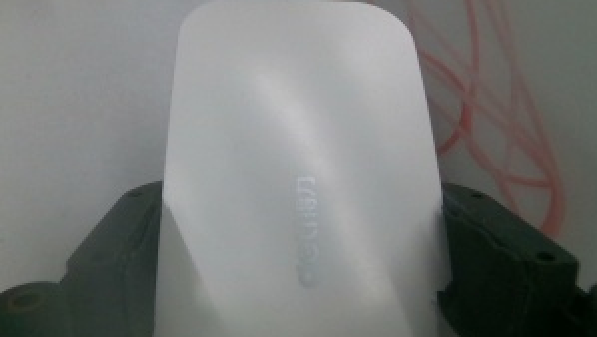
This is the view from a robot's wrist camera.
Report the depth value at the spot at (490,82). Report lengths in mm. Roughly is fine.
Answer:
124 mm
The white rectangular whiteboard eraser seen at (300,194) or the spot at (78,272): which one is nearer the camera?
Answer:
the spot at (78,272)
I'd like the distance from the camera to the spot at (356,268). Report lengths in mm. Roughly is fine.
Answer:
79 mm
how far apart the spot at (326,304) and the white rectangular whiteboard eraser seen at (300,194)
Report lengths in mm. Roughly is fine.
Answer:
21 mm
